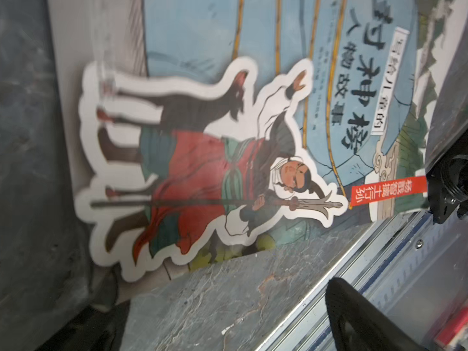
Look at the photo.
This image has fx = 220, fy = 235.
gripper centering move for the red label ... Right 13.5 cm, up 0.3 cm
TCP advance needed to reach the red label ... 8.1 cm
